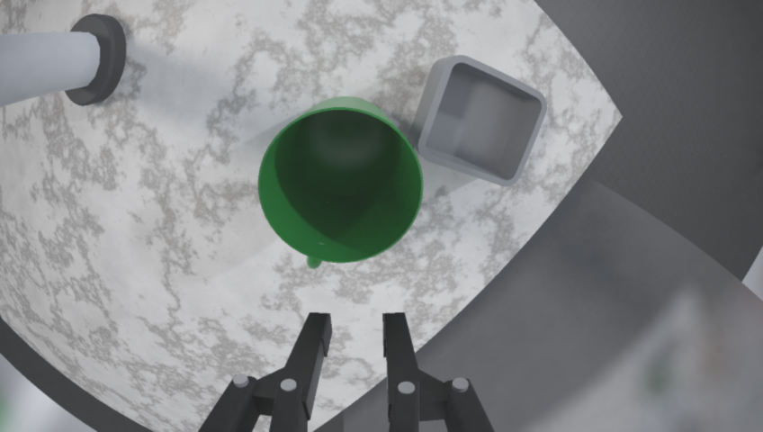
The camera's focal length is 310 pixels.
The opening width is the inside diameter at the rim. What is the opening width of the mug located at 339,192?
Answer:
8.4 centimeters
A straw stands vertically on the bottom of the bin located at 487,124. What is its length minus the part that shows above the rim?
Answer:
3.2 centimeters
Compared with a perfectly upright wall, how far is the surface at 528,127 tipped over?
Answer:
0 deg
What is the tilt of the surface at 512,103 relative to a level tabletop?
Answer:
0 deg
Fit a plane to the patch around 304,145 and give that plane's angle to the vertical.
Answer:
90 deg
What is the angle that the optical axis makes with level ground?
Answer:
64 deg
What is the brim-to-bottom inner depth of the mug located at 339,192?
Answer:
10.0 centimeters
